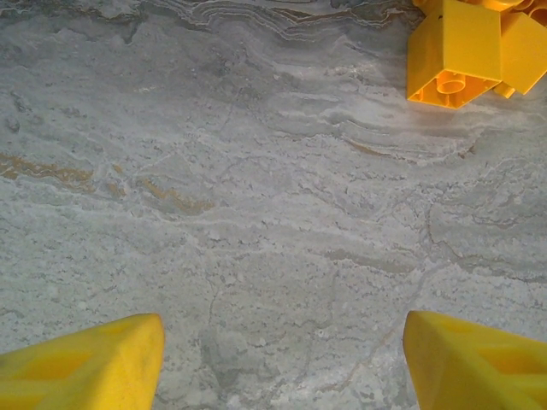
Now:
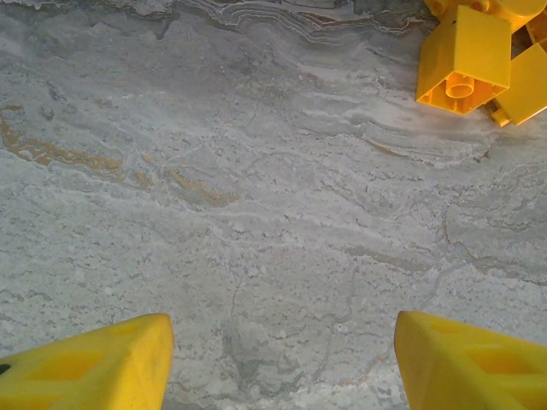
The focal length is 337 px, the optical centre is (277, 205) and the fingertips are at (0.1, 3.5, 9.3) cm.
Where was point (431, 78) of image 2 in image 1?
[420, 75]
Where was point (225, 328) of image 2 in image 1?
[203, 338]
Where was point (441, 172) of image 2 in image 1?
[424, 170]
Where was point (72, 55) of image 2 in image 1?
[36, 63]
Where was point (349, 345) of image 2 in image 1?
[331, 350]
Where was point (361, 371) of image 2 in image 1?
[343, 377]
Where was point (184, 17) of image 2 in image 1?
[152, 18]
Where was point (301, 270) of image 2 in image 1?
[279, 276]
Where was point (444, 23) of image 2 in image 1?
[429, 17]
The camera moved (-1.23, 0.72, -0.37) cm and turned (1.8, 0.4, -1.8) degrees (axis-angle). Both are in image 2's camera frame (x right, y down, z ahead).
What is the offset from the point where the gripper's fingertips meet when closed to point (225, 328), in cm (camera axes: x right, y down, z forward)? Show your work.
In image 1: (203, 338)
Lens distortion: small
Without the rotation = (203, 338) rotated by (-1.8, -0.4, 1.8) degrees = (195, 348)
Parallax in x = 195 - 225 = -30 px
Pixels from centre = 195 - 277 = -82 px
Depth = (focal length * move right - pixels from centre * move ahead) / parallax = (337 * (-1.23) - (-82) * (-0.37)) / (-30) = (-414.51 - 30.34) / (-30) = -444.85 / (-30) = 14.8 cm
Right of the camera = (x - centre x) * depth / focal length = (225 - 277) * 14.8 / 337 = -2.3 cm
Down from the camera = (y - centre y) * depth / focal length = (328 - 205) * 14.8 / 337 = 5.4 cm
From the fingertips = (right, down, depth) - fingertips = (-2.3, 5.4, 14.8) - (0.1, 3.5, 9.3) = (-2.4, 1.9, 5.5) cm
If I closed now, would that point be between the fingertips? no
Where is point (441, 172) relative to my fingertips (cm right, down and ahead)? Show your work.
In image 1: (424, 170)
Lens distortion: small
Without the rotation = (424, 170) rotated by (-1.8, -0.4, 1.8) degrees = (422, 185)
Parallax in x = 422 - 441 = -19 px
Pixels from centre = 422 - 277 = 145 px
Depth = (focal length * move right - pixels from centre * move ahead) / parallax = (337 * (-1.23) - 145 * (-0.37)) / (-19) = (-414.51 - (-53.65)) / (-19) = -360.86 / (-19) = 19.0 cm
Right of the camera = (x - centre x) * depth / focal length = (441 - 277) * 19.0 / 337 = 9.2 cm
Down from the camera = (y - centre y) * depth / focal length = (172 - 205) * 19.0 / 337 = -1.9 cm
From the fingertips = (right, down, depth) - fingertips = (9.2, -1.9, 19.0) - (0.1, 3.5, 9.3) = (9.1, -5.4, 9.7) cm
If I closed now, would that point be between the fingertips? no
